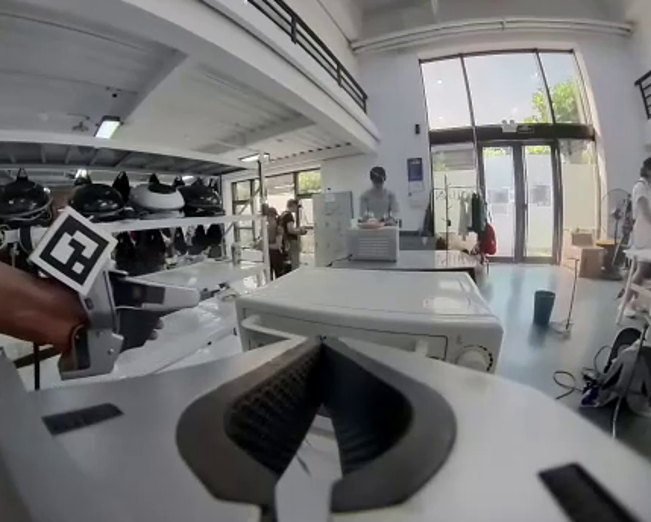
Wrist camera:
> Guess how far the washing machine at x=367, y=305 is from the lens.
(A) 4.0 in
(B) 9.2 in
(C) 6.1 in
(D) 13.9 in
D
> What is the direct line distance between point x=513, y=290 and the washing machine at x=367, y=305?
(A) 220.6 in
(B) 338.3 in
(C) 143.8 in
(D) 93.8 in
C
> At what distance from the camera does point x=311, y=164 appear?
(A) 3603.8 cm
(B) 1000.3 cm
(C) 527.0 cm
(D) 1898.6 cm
C
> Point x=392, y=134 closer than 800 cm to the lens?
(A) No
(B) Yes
B
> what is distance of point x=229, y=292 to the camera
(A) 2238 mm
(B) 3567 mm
A
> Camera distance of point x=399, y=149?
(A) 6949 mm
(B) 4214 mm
B
